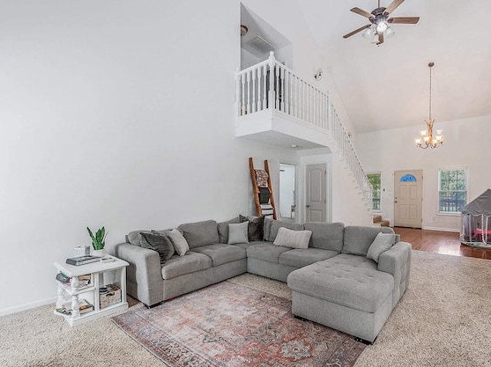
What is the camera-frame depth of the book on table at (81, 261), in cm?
294.8
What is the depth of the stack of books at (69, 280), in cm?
282.4
